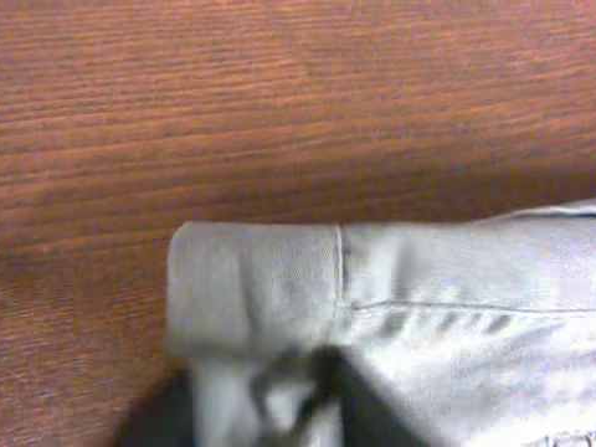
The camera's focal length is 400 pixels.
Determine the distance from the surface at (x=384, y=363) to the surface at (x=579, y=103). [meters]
~0.145 meters

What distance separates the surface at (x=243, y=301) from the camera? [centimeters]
~11.9 centimeters

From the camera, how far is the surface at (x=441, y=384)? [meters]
~0.131 meters

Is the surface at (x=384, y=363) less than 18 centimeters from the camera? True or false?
true

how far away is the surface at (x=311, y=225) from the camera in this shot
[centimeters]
~12.9 centimeters

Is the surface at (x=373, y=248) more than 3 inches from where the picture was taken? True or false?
true

